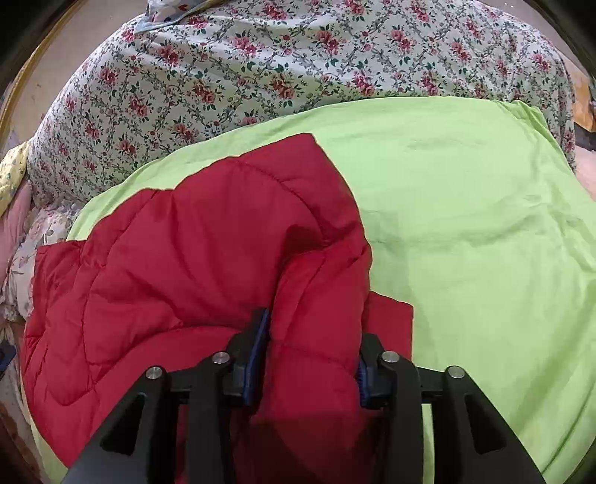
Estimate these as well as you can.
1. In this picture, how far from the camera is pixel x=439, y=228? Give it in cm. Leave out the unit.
18.7
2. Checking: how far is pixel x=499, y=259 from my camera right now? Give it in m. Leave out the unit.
0.152
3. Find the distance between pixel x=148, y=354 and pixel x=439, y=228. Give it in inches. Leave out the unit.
9.5
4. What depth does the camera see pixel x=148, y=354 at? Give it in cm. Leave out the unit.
8.8
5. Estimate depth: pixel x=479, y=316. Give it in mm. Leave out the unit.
135
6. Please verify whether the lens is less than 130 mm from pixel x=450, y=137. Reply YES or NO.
NO
